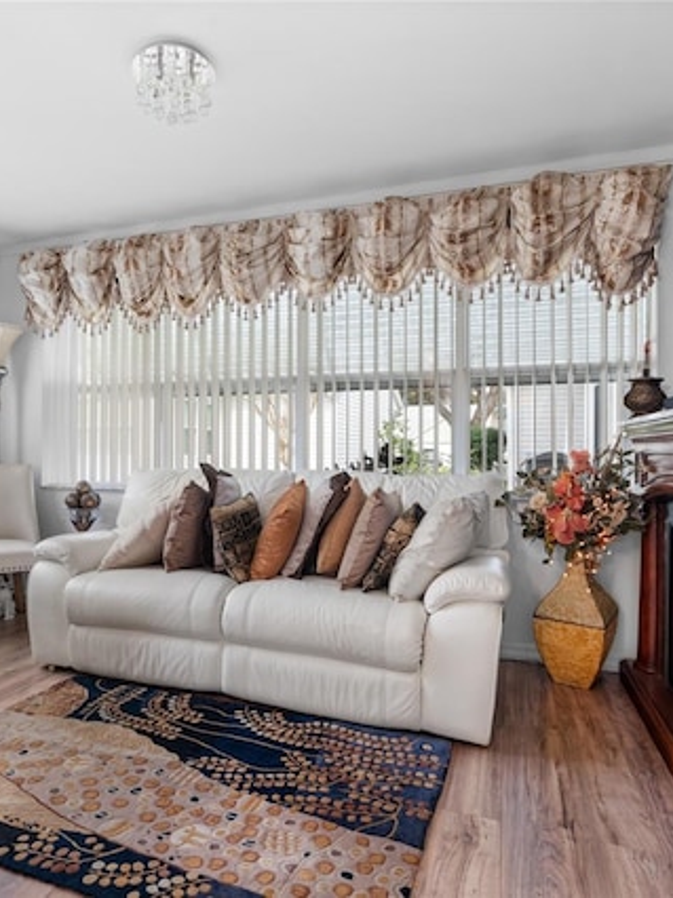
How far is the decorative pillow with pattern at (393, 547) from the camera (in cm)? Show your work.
Edge pixels: (416, 503), (369, 592)
Real size ≈ 40.1 cm
Size in the image = √((416 − 369)² + (592 − 503)²) = 101 px
Focal length ≈ 640 px
Depth = focal length × real size ÷ size in the image = 640 × 40.1 ÷ 101 = 254.1 cm
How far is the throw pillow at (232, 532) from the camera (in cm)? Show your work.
Edge pixels: (237, 498), (242, 582)
Real size ≈ 37.2 cm
Size in the image = √((242 − 237)² + (582 − 498)²) = 84 px
Depth = focal length × real size ÷ size in the image = 640 × 37.2 ÷ 84 = 283.4 cm
